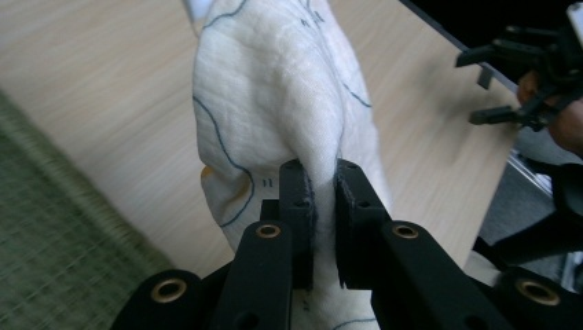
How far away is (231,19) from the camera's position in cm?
10.9

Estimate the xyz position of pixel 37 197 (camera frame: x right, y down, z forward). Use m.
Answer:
(-0.212, 0.027, 0.247)

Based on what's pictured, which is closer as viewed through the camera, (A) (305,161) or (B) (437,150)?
(A) (305,161)

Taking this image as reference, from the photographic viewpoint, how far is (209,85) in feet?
0.350

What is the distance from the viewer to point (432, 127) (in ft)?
1.315

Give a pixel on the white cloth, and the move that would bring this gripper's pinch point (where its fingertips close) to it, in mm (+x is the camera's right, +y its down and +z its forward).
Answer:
[275, 103], offset (-15, -28, -14)

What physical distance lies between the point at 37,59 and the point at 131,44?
0.285 feet

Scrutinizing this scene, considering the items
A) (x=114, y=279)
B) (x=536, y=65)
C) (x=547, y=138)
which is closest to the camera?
(x=114, y=279)

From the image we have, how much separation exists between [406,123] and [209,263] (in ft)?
0.962

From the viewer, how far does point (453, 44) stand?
1.565 ft

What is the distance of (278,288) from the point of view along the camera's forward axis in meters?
0.054

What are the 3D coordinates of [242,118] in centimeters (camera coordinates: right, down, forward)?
(-1.8, -1.7, 10.9)

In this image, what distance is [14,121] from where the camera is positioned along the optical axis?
0.263 m

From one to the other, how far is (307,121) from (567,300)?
0.070 meters

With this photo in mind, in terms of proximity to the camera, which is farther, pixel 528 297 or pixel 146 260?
pixel 146 260

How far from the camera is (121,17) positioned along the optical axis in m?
0.338

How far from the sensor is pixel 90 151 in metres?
0.276

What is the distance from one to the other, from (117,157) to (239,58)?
22.9 centimetres
